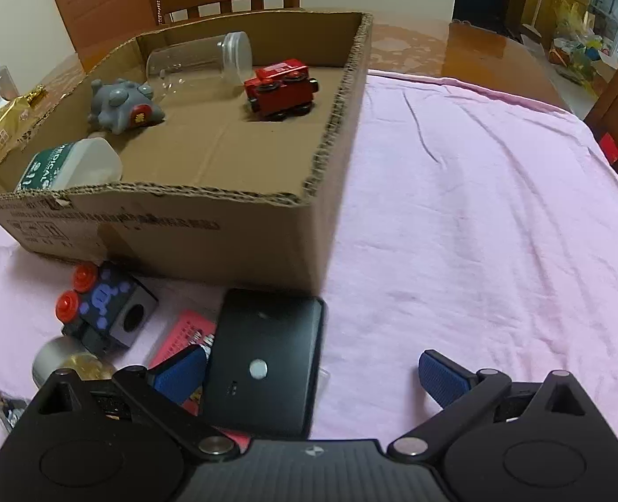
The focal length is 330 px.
Which is farther away in this picture, the spot at pixel column 228, row 140 or the black box at column 265, row 361? -> the spot at pixel column 228, row 140
The cardboard box at column 162, row 231 vs the spot at pixel column 293, row 80: is the first one farther from the camera? Return a boolean. -> false
Check the photo: how much farther is the spot at pixel column 421, row 84 than the spot at pixel column 161, row 55? -> approximately 0.040 m
Need the closer of the spot at pixel column 269, row 383 and the spot at pixel column 101, row 79 to the camera. -> the spot at pixel column 269, row 383
Please give distance of the spot at pixel column 101, row 79 from the cardboard box at column 162, row 231. -> approximately 0.243 m
How far from the camera would you say the spot at pixel column 558, row 241 is? -> approximately 0.177 m
How far is it from the black box at column 265, row 361 over to the spot at pixel column 293, row 80? -> approximately 0.193 m
What's the spatial distance between the spot at pixel column 161, row 55 and the spot at pixel column 558, row 241? -> approximately 0.358 m
